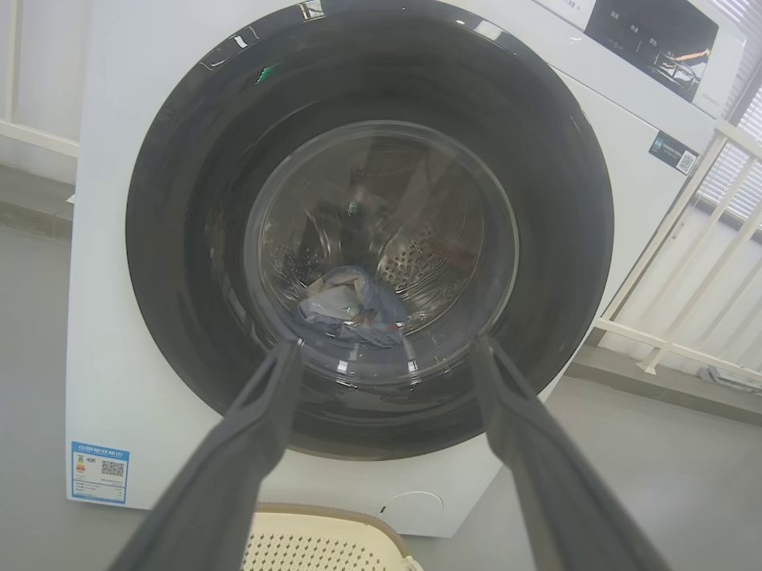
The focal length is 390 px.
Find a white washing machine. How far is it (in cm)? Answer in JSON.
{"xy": [441, 148], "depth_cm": 36.6}
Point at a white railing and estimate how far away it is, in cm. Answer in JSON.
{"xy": [739, 308], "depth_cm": 137.3}
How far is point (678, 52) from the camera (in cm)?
37.3
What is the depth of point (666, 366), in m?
1.50
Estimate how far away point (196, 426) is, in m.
0.45
